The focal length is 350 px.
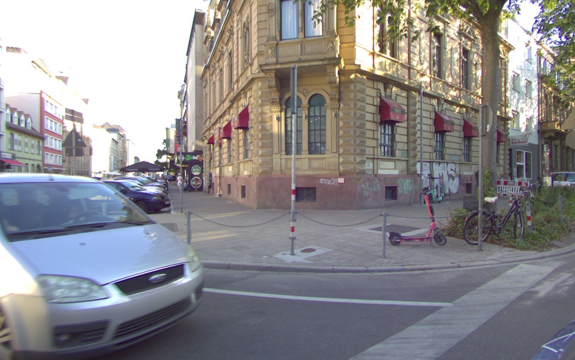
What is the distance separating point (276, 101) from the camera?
13255mm

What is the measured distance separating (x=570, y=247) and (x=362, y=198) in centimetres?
634

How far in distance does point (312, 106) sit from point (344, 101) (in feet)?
4.10

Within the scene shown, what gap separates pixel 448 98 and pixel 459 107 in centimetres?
147

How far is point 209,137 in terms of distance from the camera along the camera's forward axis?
25354 mm

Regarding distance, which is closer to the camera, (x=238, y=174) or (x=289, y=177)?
(x=289, y=177)

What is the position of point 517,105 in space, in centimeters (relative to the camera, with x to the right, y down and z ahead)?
(1689, -523, 2602)

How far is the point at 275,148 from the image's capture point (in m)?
13.4

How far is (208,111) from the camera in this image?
91.6 ft

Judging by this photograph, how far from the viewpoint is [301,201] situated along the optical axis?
13237mm

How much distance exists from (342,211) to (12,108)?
56.8 m

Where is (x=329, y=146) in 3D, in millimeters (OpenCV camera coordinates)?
(1555, -1207, 13029)

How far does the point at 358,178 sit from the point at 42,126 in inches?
2504

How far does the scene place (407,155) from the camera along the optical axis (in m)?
15.4

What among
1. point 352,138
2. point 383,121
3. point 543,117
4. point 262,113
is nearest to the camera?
point 352,138

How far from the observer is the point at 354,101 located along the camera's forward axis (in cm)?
1277

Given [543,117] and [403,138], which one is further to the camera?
[543,117]

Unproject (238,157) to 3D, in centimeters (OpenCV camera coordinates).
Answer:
(-246, -108, 1736)

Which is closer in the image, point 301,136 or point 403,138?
point 301,136

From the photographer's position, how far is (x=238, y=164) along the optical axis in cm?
1733

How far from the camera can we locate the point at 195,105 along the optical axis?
3165 centimetres

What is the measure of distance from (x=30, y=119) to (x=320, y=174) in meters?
60.6

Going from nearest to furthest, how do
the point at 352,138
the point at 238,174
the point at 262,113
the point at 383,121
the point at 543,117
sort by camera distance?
the point at 352,138 < the point at 262,113 < the point at 383,121 < the point at 238,174 < the point at 543,117
